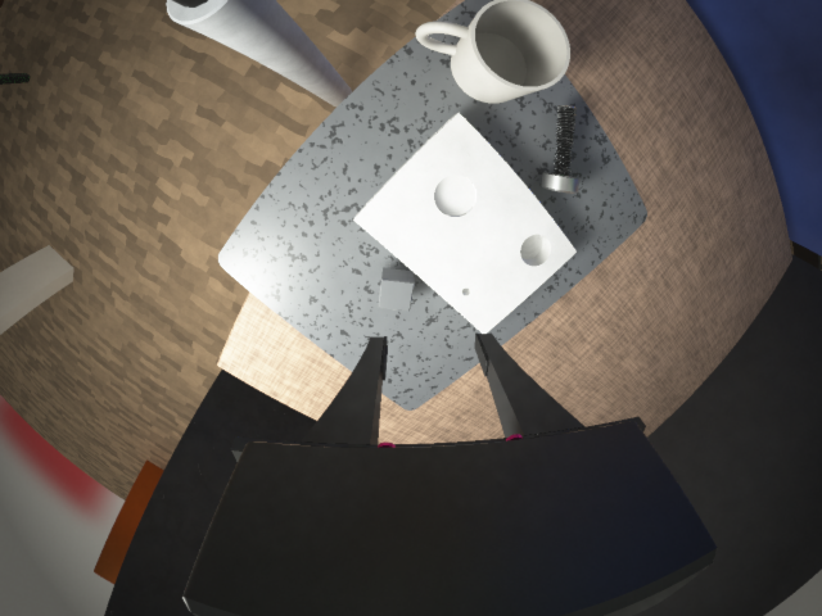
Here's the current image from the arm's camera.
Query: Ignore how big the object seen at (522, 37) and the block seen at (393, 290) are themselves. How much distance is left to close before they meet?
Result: 18.7 cm
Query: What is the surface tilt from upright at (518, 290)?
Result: 90 degrees
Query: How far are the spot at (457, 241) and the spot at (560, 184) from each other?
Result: 11.4 cm
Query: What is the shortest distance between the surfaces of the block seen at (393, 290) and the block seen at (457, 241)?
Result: 0.6 cm
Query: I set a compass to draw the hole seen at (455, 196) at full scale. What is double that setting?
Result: 4.0 cm
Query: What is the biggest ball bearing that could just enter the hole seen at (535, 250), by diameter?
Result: 3.4 cm
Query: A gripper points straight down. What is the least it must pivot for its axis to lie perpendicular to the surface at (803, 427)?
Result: 90 degrees
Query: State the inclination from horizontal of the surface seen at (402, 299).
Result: 0 degrees
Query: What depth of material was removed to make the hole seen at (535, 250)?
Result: 2.1 cm
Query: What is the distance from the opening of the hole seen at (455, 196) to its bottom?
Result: 0.6 cm
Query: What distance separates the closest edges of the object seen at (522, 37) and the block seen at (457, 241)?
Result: 2.5 cm
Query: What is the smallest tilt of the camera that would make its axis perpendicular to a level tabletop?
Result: 28 degrees
